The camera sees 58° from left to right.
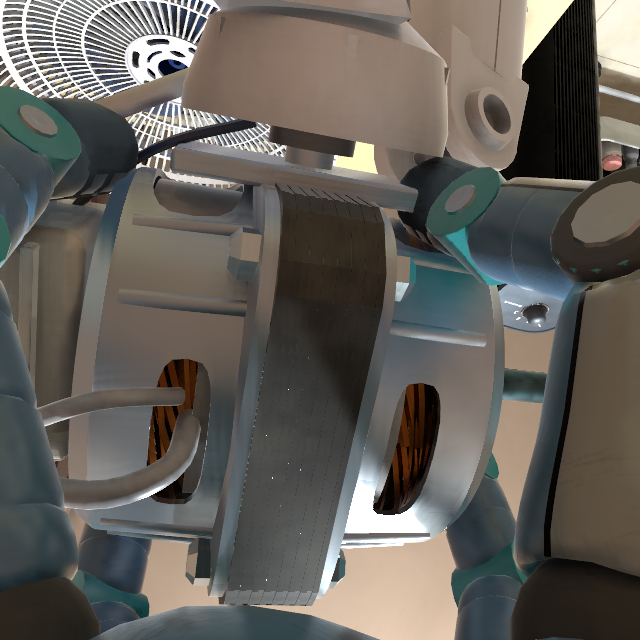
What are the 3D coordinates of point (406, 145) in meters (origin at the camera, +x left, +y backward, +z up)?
(-0.013, -0.089, 0.027)

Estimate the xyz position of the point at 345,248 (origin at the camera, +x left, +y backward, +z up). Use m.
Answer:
(-0.004, -0.081, 0.010)

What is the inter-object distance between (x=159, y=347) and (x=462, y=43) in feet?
0.517

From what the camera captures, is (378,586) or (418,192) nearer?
(418,192)

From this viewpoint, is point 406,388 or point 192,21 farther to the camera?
point 192,21

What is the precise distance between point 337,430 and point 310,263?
0.084 ft

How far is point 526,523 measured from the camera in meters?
0.051

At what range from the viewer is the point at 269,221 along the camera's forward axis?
81 mm

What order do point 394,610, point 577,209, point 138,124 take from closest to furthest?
point 577,209 < point 138,124 < point 394,610

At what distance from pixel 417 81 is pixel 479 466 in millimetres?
62

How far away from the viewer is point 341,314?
3.14 inches

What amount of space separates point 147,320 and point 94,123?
3.4 centimetres

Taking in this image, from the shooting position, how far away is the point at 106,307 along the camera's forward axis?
82 mm

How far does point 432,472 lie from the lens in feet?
0.309

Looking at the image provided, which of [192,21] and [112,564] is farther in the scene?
[192,21]

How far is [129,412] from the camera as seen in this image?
0.271 ft

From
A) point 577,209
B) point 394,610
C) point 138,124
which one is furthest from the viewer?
point 394,610

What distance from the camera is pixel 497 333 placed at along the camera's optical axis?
0.096 metres

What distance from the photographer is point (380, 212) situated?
3.42 inches

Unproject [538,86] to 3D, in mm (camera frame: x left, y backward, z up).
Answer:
(-356, -942, 380)

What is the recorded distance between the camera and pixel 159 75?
612mm

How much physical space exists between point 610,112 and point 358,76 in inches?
80.80

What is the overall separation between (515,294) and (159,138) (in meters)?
0.565
